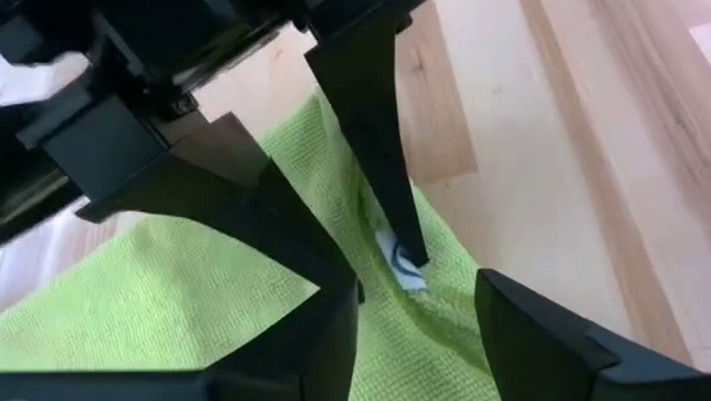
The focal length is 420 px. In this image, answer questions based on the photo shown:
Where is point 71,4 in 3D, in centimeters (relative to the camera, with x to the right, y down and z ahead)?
(-5.5, -3.8, 8.4)

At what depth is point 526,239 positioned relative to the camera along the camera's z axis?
0.140 metres

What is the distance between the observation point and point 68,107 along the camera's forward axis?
9.3 cm

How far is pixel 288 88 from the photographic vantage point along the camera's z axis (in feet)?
0.696

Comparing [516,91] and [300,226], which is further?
[516,91]

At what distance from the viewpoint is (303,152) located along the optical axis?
6.90 inches

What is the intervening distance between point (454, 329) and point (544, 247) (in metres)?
0.042

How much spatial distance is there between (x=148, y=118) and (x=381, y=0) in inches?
2.30

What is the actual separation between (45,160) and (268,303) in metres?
0.088

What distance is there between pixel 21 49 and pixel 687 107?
19.0cm

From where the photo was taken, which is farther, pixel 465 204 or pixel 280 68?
pixel 280 68

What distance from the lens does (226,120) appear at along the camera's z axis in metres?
0.137

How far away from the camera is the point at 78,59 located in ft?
0.975

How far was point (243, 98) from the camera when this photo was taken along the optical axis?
0.221 metres

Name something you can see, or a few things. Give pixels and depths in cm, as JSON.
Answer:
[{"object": "small white tag", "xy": [401, 260], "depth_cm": 13.8}]

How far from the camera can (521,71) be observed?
16.9cm

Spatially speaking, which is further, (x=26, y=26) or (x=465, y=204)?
(x=465, y=204)

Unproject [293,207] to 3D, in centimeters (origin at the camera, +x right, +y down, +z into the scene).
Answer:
(-1.9, 0.2, 12.7)
